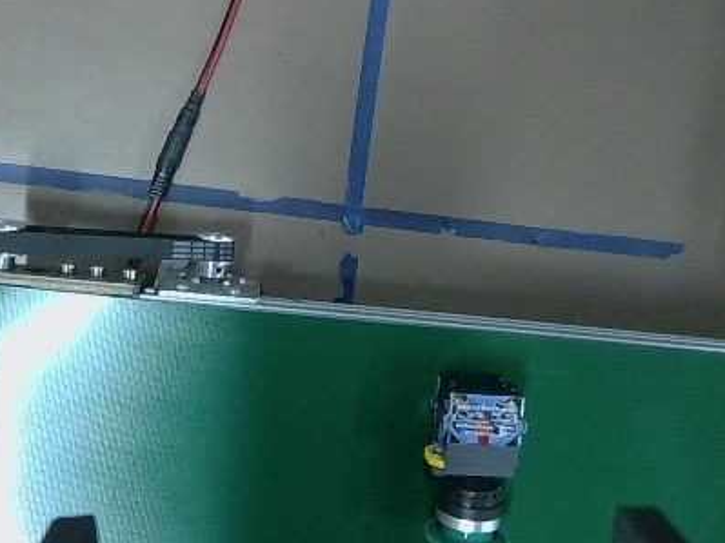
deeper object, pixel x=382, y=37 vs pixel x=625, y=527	pixel x=382, y=37
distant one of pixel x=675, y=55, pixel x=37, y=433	pixel x=675, y=55
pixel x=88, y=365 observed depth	38.2 cm
